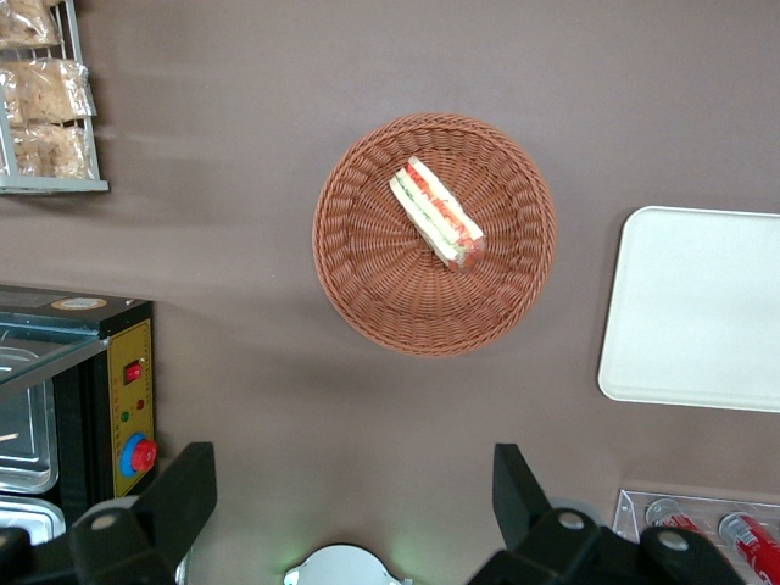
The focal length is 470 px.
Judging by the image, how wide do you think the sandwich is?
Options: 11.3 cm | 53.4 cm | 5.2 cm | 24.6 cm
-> 5.2 cm
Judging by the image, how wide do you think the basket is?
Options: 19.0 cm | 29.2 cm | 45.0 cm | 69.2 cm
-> 29.2 cm
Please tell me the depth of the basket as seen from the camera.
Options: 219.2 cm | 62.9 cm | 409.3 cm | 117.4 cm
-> 62.9 cm
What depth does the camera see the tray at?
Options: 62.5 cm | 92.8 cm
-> 62.5 cm
